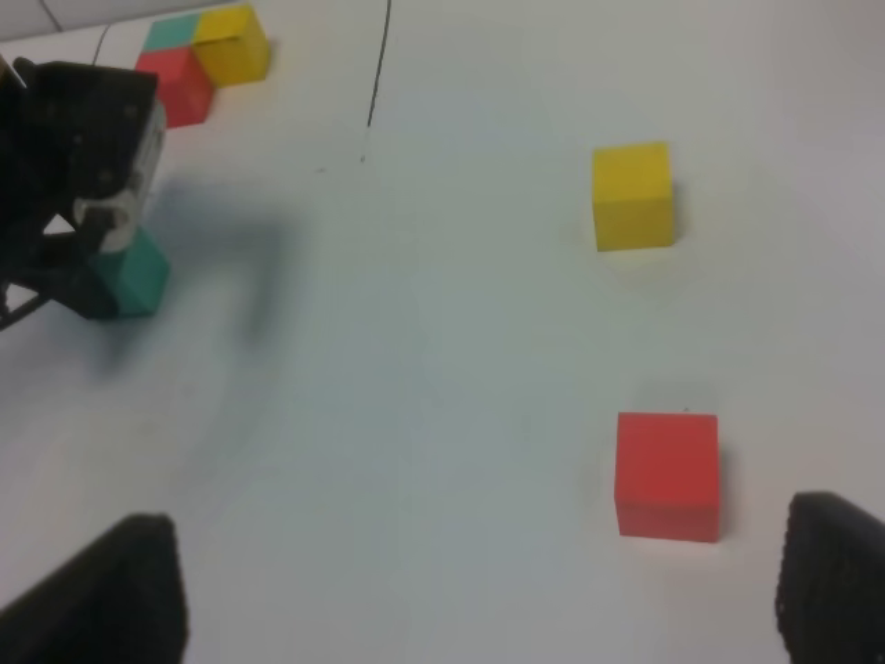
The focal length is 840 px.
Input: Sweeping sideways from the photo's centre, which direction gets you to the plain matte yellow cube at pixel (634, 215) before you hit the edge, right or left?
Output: right
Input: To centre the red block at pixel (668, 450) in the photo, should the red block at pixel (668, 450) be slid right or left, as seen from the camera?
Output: left
